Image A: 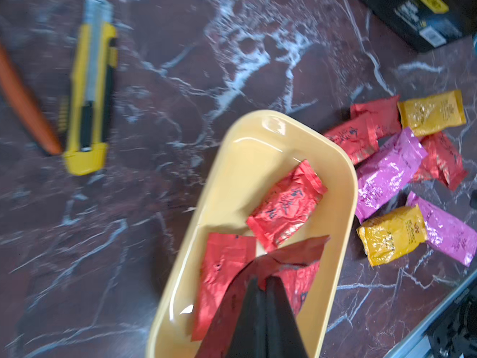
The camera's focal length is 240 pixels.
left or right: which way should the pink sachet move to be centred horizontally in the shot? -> left
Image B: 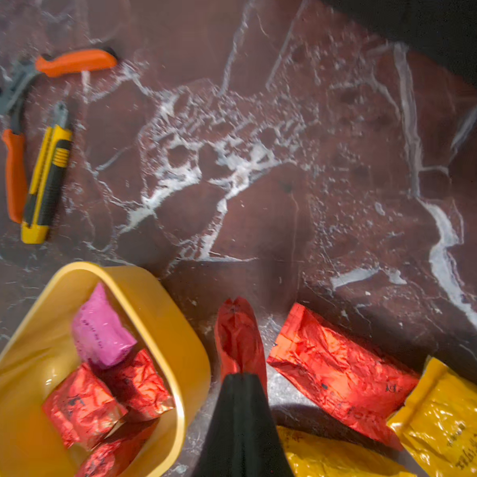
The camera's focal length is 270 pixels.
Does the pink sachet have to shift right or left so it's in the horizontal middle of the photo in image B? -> right
